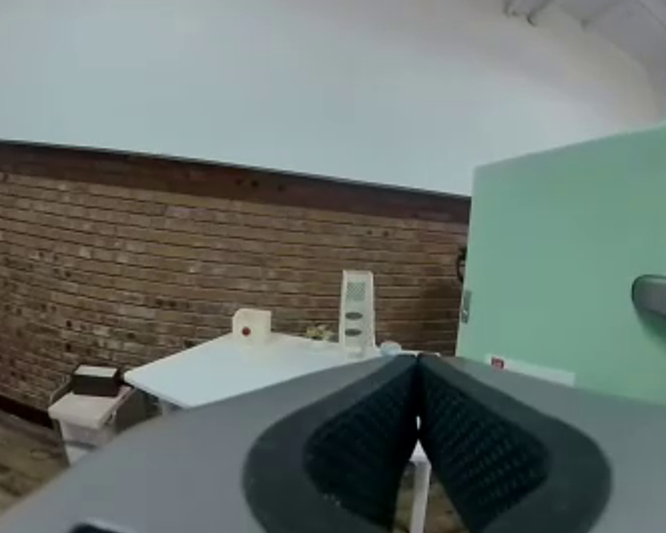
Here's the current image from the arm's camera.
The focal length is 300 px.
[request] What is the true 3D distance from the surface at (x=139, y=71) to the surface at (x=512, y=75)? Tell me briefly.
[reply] Estimated: 1.98 m.
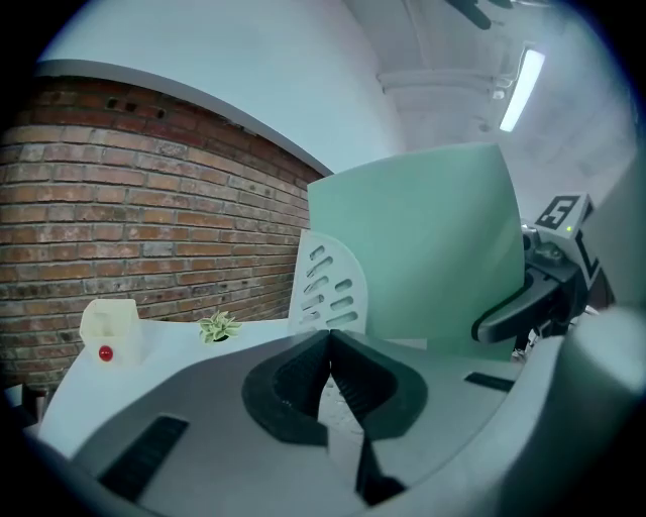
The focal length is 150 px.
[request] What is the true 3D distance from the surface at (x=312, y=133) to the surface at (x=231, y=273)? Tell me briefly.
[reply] Estimated: 0.78 m.
